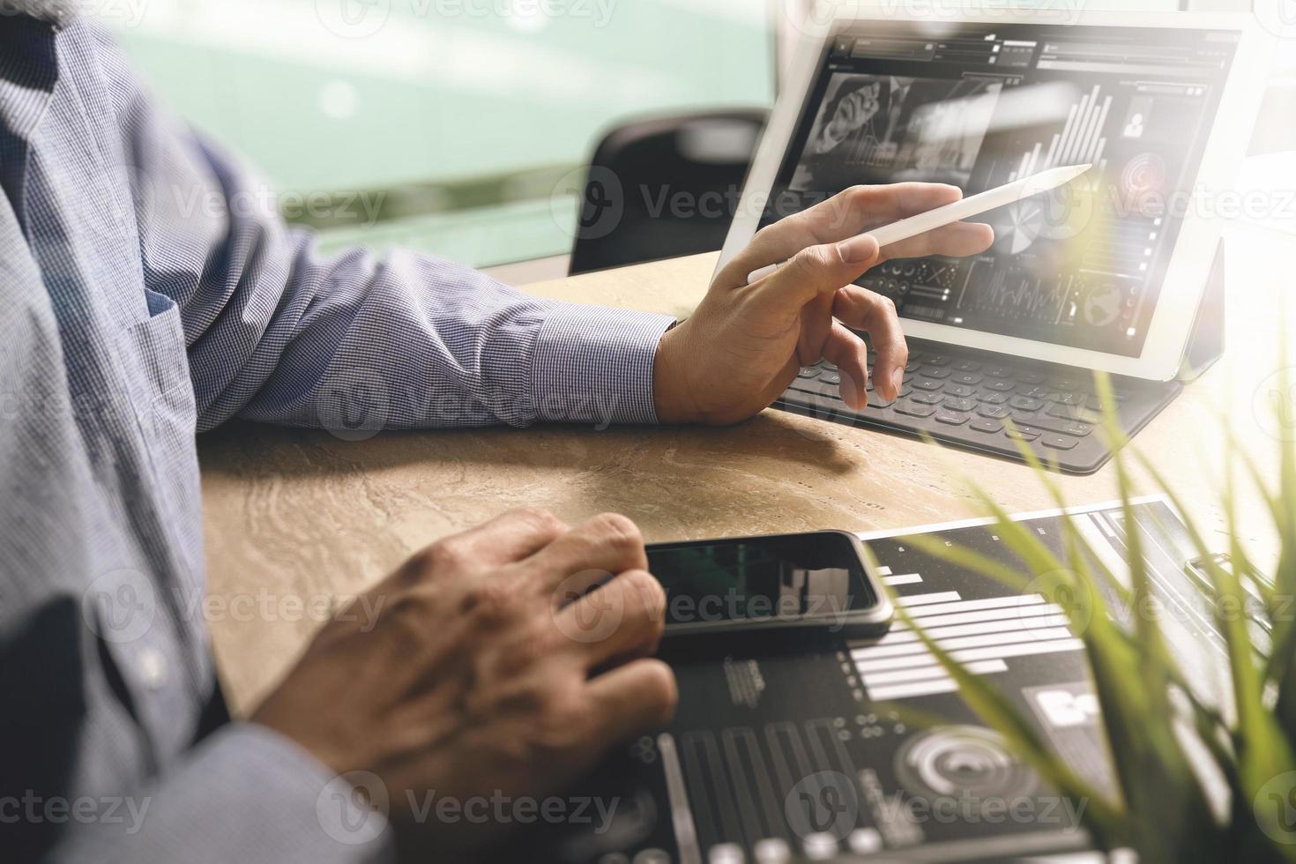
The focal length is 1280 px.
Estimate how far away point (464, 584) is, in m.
0.489
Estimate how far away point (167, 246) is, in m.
0.645
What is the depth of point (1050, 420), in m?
0.634
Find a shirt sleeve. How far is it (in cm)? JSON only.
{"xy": [355, 309], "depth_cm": 68.8}
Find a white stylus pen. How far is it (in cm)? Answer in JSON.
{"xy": [959, 210], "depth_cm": 62.4}
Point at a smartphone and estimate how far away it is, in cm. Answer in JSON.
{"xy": [767, 591], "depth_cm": 51.7}
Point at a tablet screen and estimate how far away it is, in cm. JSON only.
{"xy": [1007, 138], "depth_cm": 72.6}
